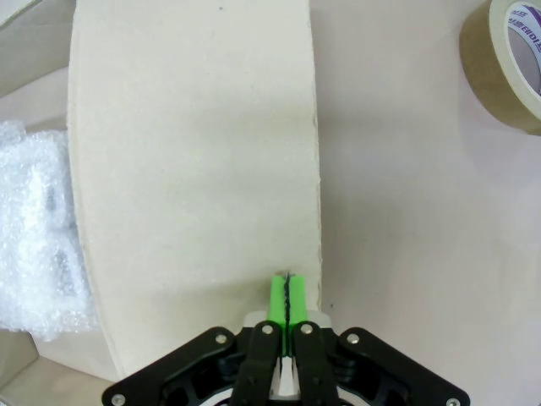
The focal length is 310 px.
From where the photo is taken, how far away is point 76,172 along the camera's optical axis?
0.408ft

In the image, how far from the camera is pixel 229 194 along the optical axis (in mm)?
132

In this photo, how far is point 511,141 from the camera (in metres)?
0.187

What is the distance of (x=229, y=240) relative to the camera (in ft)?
0.445

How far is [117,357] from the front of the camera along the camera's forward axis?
0.142 m

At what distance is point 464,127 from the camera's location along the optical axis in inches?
7.56

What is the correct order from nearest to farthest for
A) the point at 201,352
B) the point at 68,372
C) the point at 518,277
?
the point at 201,352 < the point at 518,277 < the point at 68,372

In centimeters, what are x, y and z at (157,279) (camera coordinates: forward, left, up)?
(13.6, 5.4, -3.3)

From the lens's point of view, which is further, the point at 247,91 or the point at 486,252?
the point at 486,252

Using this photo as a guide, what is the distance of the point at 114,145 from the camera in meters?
0.122

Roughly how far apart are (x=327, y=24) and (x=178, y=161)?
0.155 meters

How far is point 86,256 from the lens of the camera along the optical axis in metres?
0.132

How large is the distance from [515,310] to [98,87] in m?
0.366

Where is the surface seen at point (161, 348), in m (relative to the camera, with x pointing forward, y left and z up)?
(0.144, 0.059, -0.075)

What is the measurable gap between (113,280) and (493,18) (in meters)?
0.281

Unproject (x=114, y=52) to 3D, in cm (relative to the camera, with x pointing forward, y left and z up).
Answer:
(11.2, 7.1, 7.2)

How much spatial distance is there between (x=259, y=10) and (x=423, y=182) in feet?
0.536

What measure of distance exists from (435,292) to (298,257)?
15.3 centimetres

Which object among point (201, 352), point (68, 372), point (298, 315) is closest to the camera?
point (201, 352)

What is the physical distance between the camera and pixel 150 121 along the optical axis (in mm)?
121

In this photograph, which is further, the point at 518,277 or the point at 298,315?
the point at 518,277

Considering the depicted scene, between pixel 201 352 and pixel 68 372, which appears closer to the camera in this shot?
pixel 201 352

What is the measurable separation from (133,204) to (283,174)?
2.72 inches
